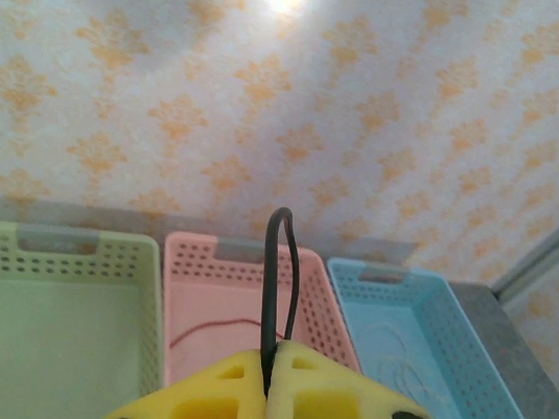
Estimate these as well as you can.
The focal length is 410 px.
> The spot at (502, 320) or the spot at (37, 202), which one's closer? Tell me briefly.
That would be the spot at (37, 202).
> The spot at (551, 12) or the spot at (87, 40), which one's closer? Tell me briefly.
That would be the spot at (87, 40).
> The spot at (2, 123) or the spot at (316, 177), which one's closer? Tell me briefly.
That would be the spot at (2, 123).
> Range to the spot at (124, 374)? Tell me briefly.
Around 42.6 centimeters.
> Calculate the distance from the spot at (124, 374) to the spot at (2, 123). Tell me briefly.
Around 27.9 centimeters.
